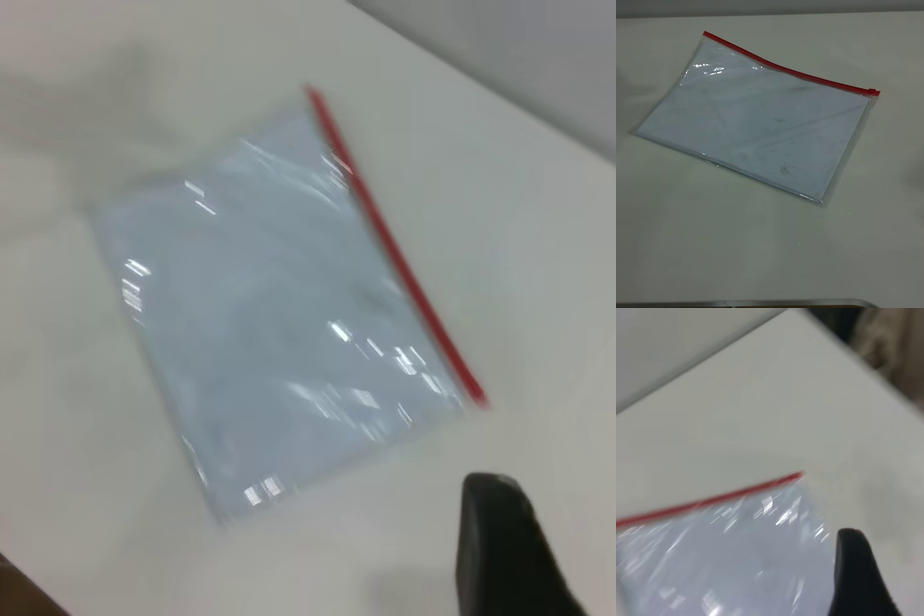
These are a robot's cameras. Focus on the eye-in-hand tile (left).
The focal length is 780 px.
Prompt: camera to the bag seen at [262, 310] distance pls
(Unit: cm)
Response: 65.9

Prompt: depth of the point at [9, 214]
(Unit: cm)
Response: 70.5

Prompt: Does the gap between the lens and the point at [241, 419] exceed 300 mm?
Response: Yes.

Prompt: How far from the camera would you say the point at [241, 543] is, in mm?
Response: 598

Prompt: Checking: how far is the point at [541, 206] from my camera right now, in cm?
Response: 67.5

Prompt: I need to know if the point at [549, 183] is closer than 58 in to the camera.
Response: Yes.

